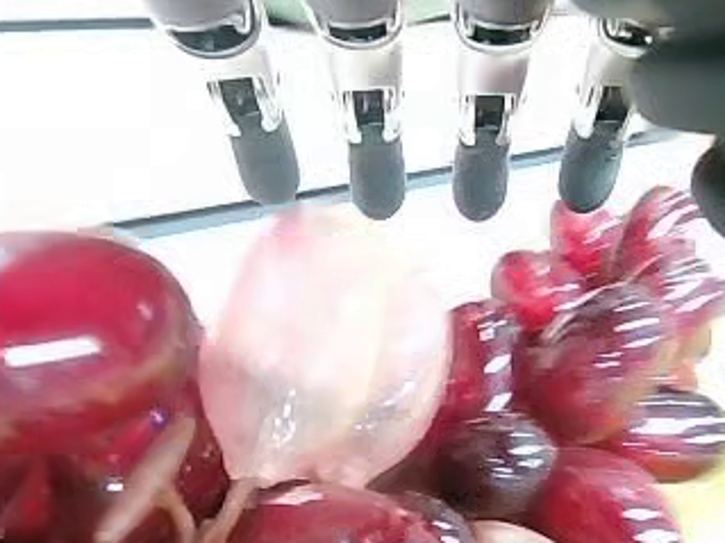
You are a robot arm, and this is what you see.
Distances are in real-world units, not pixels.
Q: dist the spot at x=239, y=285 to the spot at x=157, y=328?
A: roughly 0.03m
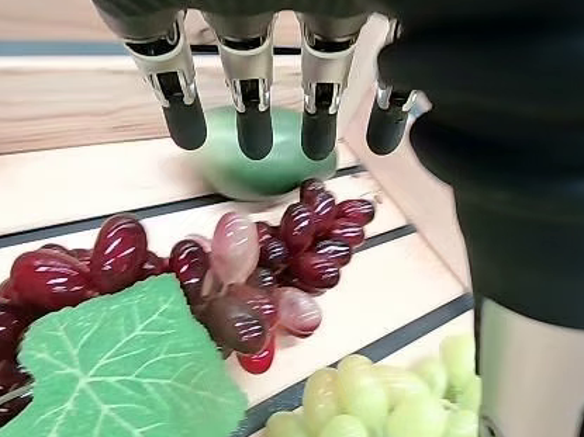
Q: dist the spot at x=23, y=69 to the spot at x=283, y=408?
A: roughly 0.23m
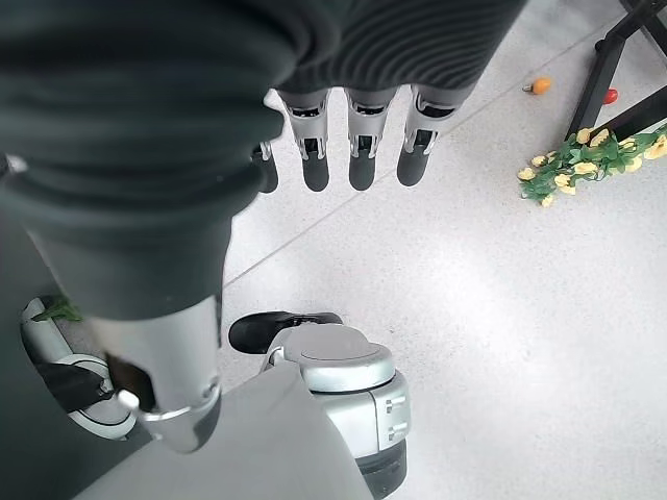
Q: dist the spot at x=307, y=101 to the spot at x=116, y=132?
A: roughly 0.10m
